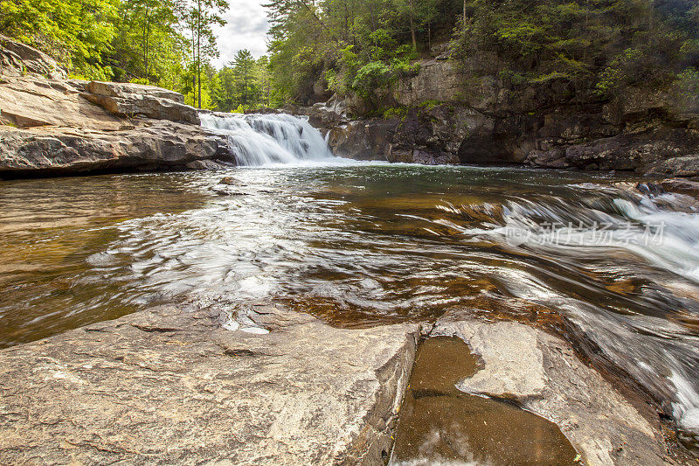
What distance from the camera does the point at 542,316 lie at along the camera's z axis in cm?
247

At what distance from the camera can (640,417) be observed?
5.24 ft

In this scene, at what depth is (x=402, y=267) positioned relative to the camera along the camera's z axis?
3.58 metres

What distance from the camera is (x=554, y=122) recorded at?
1480 cm

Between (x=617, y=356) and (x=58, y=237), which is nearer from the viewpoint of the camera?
(x=617, y=356)

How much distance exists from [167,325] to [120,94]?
14.4 meters

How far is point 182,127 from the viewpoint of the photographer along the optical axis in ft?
44.9

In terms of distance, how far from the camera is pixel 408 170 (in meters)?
13.9

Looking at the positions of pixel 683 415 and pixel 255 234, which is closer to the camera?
pixel 683 415

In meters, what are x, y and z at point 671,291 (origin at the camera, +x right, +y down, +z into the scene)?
(3.79, 0.69, 3.58)

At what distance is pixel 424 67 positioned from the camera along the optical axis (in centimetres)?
1652

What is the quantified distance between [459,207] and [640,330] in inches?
157

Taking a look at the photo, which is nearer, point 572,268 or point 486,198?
point 572,268

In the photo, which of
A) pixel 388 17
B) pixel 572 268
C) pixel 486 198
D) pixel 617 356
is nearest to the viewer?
pixel 617 356

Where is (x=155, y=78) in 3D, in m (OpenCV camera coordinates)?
(-16.48, -13.11, 25.80)

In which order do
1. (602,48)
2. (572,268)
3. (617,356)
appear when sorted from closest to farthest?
(617,356) → (572,268) → (602,48)

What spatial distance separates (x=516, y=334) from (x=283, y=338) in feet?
5.27

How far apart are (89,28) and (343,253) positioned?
21.0 m

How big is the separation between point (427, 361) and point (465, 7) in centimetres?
2010

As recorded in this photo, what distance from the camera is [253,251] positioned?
4.11m

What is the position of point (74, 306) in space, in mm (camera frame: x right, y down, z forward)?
(-2342, 626, 2594)

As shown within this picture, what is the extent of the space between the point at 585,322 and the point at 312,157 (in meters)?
17.7

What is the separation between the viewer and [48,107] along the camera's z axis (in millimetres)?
10172
